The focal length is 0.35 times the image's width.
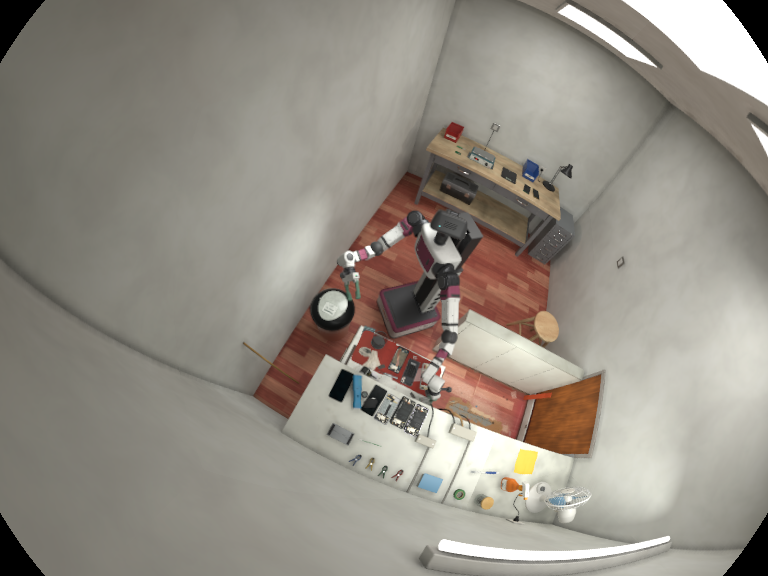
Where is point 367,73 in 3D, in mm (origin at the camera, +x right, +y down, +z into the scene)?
(-90, -1172, 1137)

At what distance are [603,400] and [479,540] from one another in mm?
1359

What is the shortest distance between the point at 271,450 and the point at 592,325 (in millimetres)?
2342

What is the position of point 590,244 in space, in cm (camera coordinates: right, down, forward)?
(214.8, -45.3, 218.9)

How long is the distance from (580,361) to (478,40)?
298.2cm

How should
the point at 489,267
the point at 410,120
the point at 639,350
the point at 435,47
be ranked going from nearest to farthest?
the point at 639,350
the point at 435,47
the point at 410,120
the point at 489,267

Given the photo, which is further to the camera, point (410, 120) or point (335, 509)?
point (410, 120)

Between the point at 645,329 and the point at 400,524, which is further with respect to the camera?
the point at 645,329

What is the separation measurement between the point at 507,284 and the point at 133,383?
9.936 ft

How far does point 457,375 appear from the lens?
2177 mm

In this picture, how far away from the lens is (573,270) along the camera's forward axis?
7.800 ft

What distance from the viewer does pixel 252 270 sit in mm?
1179

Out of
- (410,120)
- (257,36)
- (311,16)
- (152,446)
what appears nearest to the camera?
(152,446)

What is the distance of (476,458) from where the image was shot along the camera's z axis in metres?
1.19

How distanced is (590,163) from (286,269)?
307.0 centimetres

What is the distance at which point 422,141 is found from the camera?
2.87 m

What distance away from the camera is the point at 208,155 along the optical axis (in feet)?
2.02

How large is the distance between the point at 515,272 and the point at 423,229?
6.259ft

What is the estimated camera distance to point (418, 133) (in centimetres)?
280.5

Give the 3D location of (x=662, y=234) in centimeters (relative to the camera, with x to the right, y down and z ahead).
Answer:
(202.2, -38.8, 116.1)

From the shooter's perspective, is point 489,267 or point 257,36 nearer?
point 257,36

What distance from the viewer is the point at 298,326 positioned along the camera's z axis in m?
2.17

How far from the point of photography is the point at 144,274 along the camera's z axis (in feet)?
1.87
